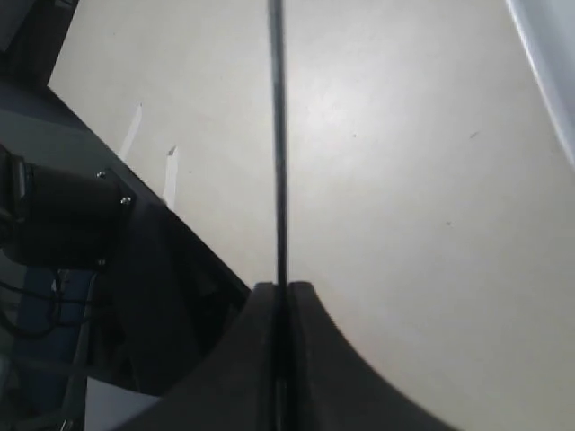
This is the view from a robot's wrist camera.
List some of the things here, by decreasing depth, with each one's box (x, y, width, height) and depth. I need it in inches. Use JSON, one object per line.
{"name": "white tape strip", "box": [119, 103, 23, 59], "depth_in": 20.2}
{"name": "white tape strip", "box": [163, 146, 16, 64], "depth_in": 17.0}
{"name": "white plastic tray", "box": [507, 0, 68, 167], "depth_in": 8.7}

